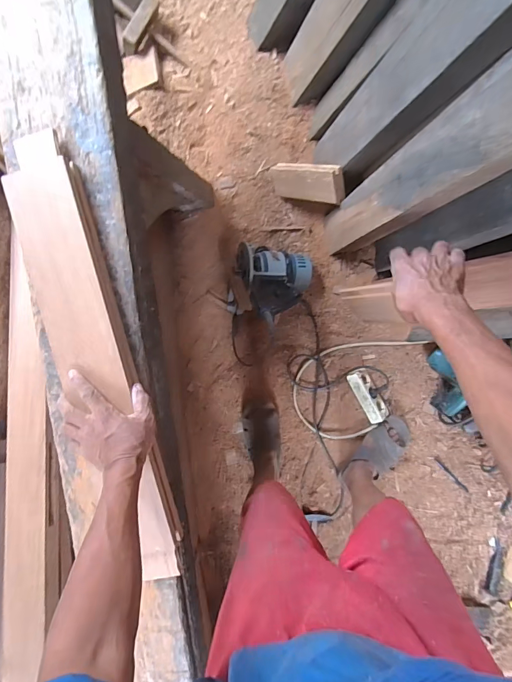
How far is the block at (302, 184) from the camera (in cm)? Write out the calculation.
Opposite edges: (271, 181), (344, 185)
Physical size: about 19.4 cm
Size in the image = sqrt((344 - 271)^2 + (185 - 181)^2) = 73 px
Focal length: about 380 px
Distance from the camera = focal length * physical size / size in the image = 380 * 19.4 / 73 = 101.0 cm
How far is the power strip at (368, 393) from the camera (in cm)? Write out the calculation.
Opposite edges: (353, 371), (383, 422)
Physical size: about 17.3 cm
Size in the image = sqrt((383 - 353)^2 + (422 - 371)^2) = 59 px
Distance from the camera = focal length * physical size / size in the image = 380 * 17.3 / 59 = 111.4 cm
